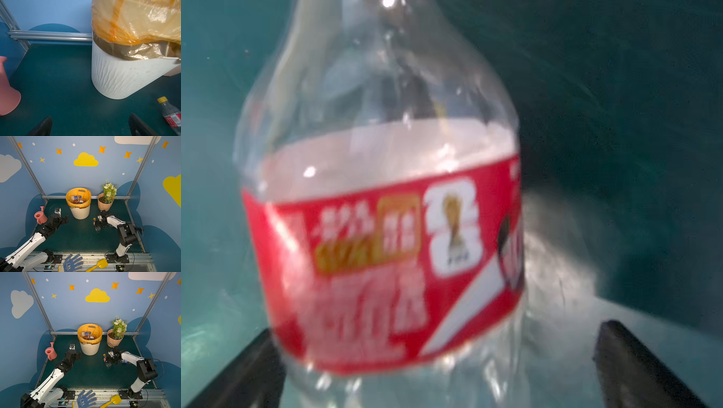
In this image, the depth of the surface at 695,303 is roughly 0.107 m.
Between the surface at 706,394 and the surface at 679,61, the one that comes first in depth is the surface at 679,61.
In the depth comparison of the surface at 197,229 and the surface at 707,167, the closer one is the surface at 707,167.
The surface at 268,225 sits 0.065 m from the camera.
